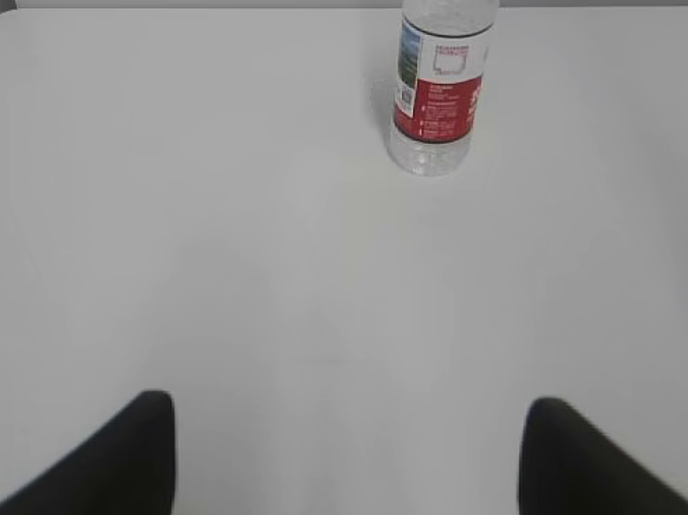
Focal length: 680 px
Compare pixel (574,83) with pixel (187,345): which one is closer to the camera? pixel (187,345)
Which one is deeper in the image, pixel (230,398) or pixel (76,109)? pixel (76,109)
Pixel (6,349) — depth (m)? Digits only. 0.392
Of the two, pixel (657,240) and pixel (369,367), which is closest to the camera? pixel (369,367)
